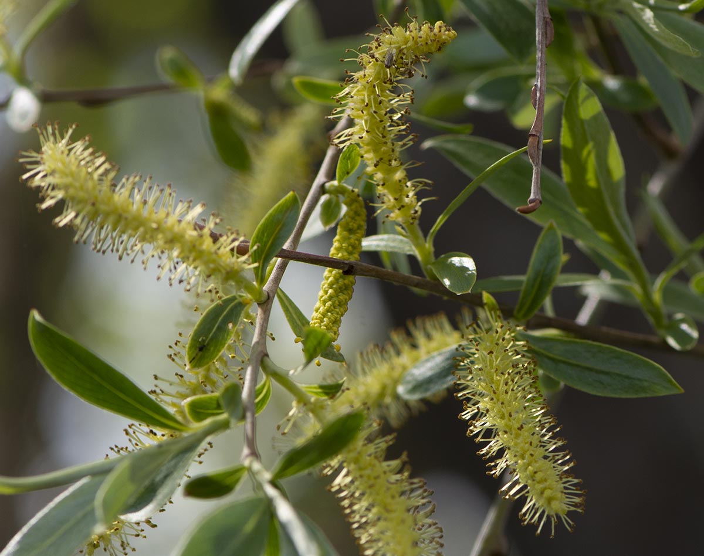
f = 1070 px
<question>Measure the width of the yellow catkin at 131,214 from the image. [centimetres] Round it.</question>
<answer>1 centimetre</answer>
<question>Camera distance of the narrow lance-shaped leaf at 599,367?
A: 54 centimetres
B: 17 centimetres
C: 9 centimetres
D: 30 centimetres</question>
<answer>B</answer>
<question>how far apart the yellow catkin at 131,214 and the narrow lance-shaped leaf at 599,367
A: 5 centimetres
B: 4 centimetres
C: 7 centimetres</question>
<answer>C</answer>
